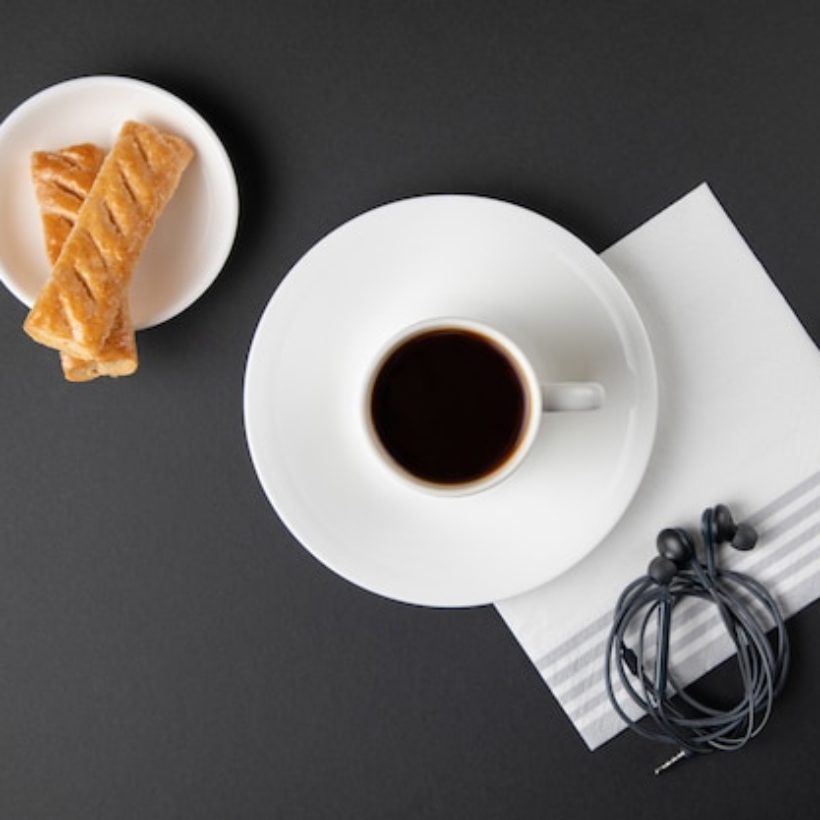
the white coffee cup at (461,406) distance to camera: 50.2 cm
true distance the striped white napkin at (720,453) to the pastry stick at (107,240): 25.7 cm
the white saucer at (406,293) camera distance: 51.4 cm
